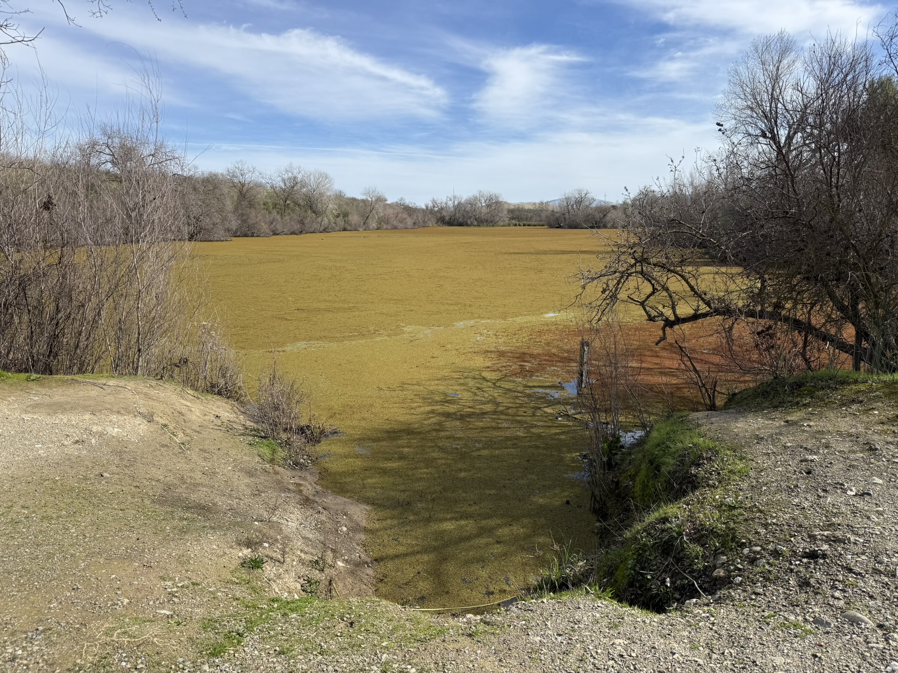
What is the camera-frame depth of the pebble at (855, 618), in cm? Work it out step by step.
Edge pixels: (841, 612), (872, 625)
Actual size across the view ≈ 14.5 cm
Size in the image = √((872 - 841)² + (625 - 612)²) = 34 px
Focal length ≈ 630 px
Distance from the camera = focal length · actual size / size in the image = 630 · 14.5 / 34 = 268.7 cm
